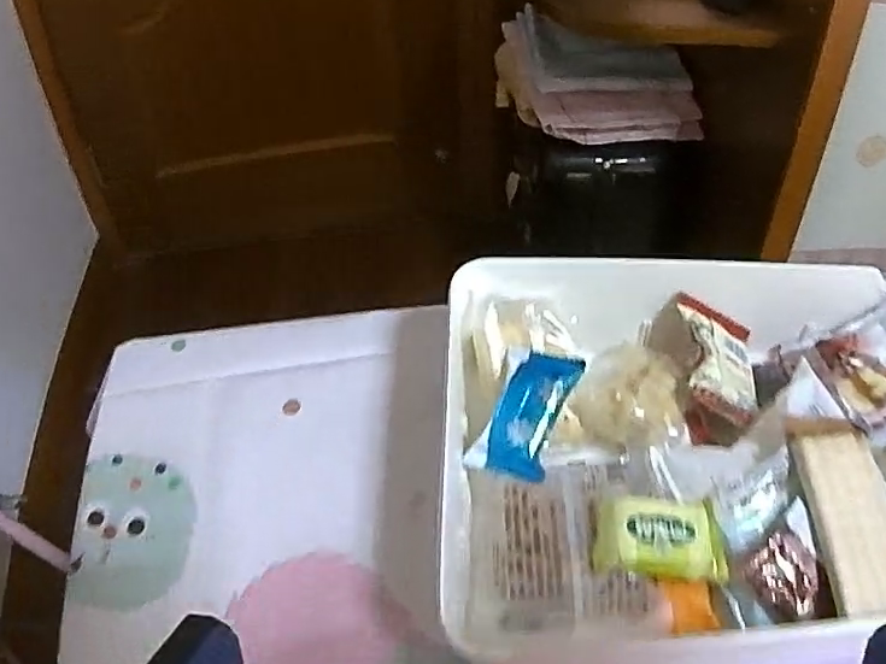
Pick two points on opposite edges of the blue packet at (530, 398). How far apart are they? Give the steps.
Real size ≈ 7.1 cm
Endpoints: (503, 471), (547, 355)
Size in pixels = sqrt((547 - 503)^2 + (471 - 355)^2) = 124 px
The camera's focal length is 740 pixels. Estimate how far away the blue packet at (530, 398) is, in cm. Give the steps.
Depth = focal length * real size / size in pixels = 740 * 7.1 / 124 = 42.4 cm
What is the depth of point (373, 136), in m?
1.468
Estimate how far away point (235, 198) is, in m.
1.502
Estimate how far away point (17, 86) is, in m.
1.044
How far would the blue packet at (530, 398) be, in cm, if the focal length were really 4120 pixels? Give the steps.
Depth = focal length * real size / size in pixels = 4120 * 7.1 / 124 = 235.9 cm
